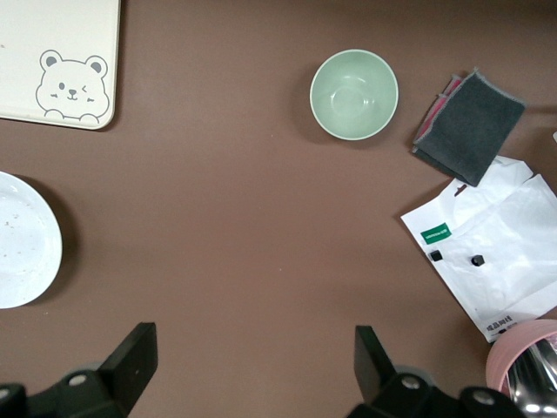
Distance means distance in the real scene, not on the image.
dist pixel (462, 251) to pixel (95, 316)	0.620 m
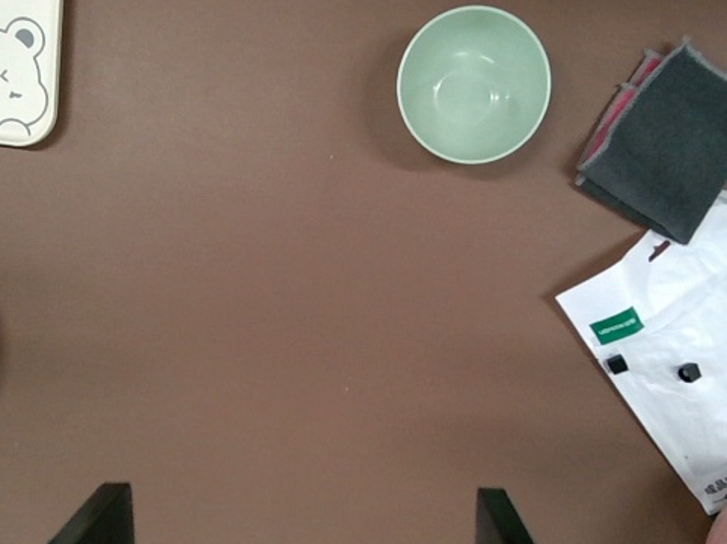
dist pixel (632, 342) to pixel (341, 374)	0.267 m
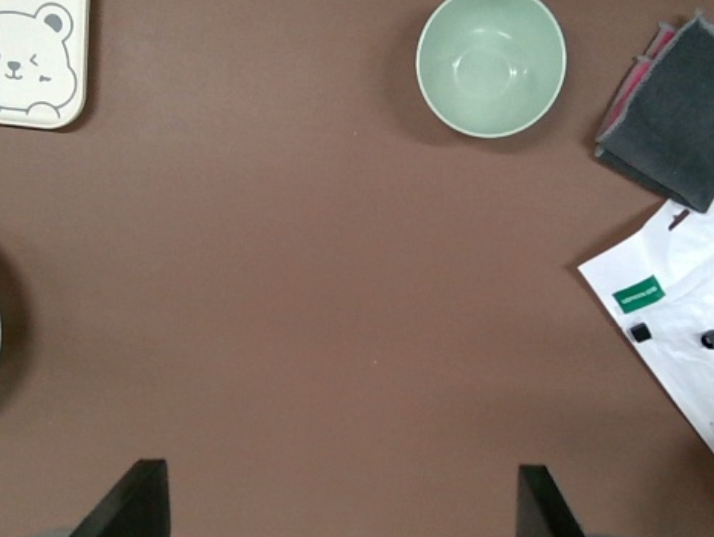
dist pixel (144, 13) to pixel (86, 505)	0.484 m
